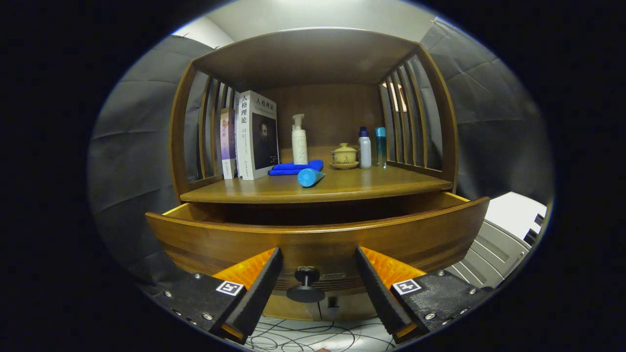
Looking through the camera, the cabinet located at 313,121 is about 53cm away.
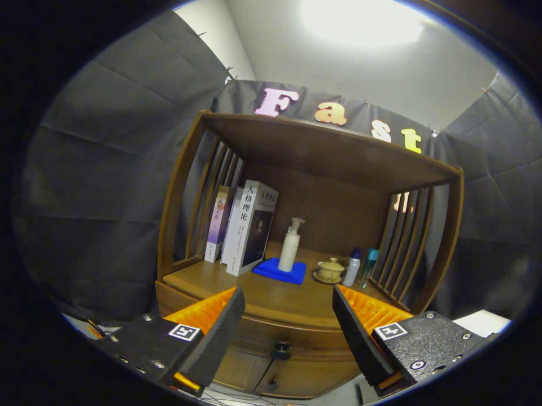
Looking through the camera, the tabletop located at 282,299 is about 34cm away.
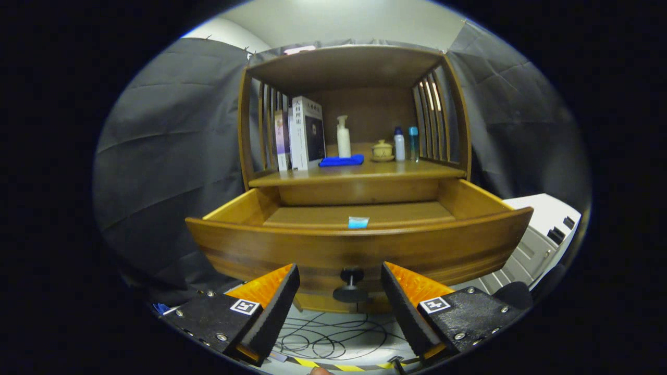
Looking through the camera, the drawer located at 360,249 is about 16cm away.
